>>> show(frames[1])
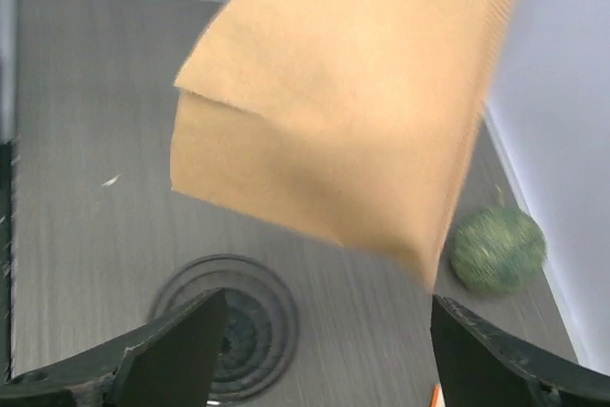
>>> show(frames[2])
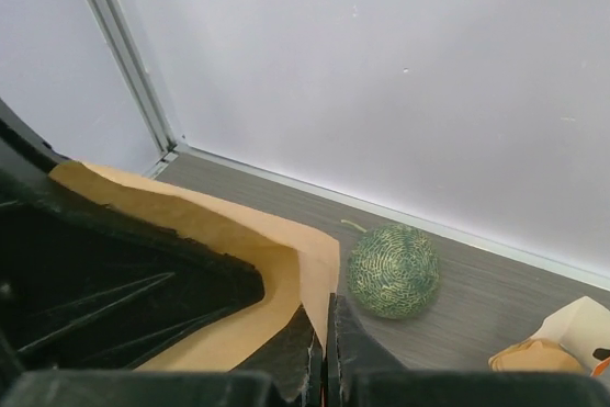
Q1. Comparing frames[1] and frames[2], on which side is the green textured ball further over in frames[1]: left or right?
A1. right

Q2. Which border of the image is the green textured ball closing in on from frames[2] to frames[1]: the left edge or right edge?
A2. right edge

